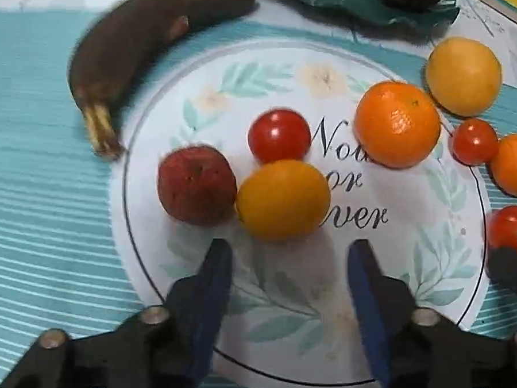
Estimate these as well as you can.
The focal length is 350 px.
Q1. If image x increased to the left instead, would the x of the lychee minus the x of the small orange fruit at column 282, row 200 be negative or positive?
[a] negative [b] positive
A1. b

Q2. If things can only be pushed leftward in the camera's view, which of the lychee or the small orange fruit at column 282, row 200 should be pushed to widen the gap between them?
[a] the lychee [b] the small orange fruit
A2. a

